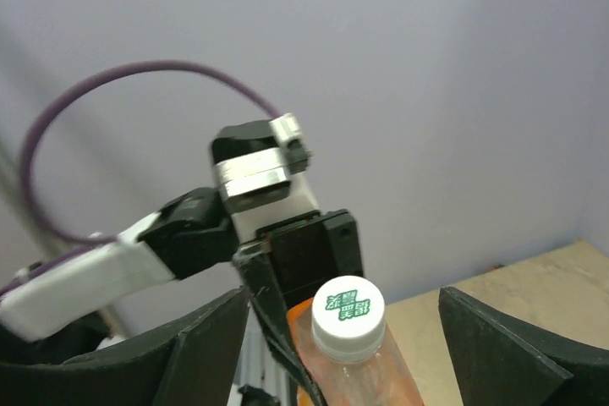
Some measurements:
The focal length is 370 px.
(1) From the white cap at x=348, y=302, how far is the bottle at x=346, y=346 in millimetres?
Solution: about 17 mm
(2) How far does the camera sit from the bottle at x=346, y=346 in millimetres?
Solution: about 145 mm
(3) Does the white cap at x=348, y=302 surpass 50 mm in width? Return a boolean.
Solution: false
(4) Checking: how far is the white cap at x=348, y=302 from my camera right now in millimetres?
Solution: about 152 mm
